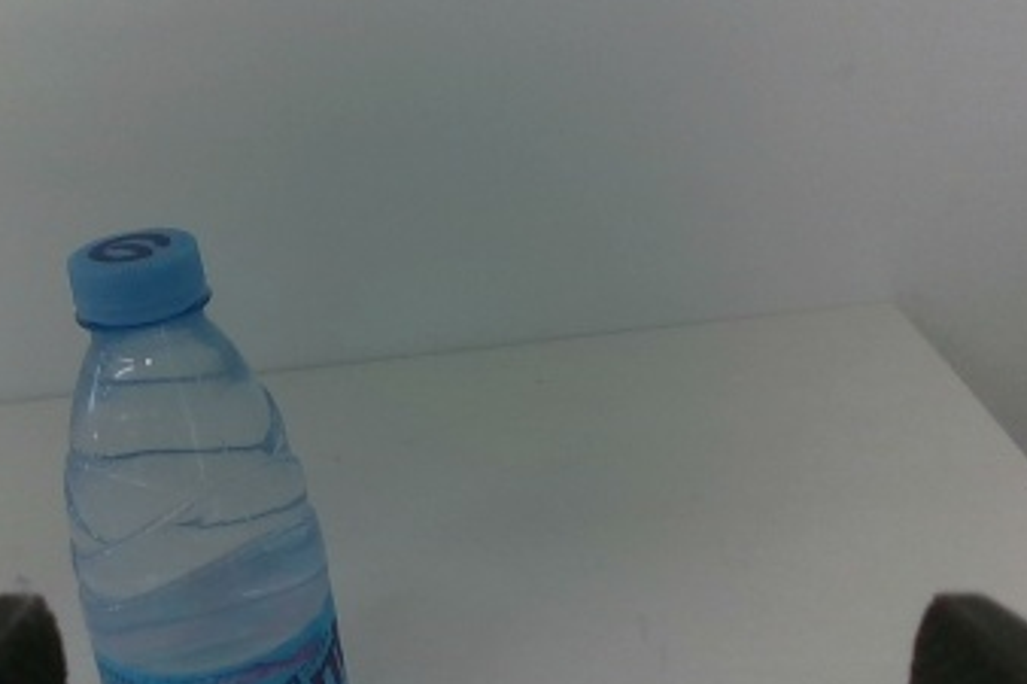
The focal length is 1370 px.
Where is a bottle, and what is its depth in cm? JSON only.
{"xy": [192, 524], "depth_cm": 34.2}
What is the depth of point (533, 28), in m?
0.601
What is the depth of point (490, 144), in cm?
62.4
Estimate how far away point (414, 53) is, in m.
0.606
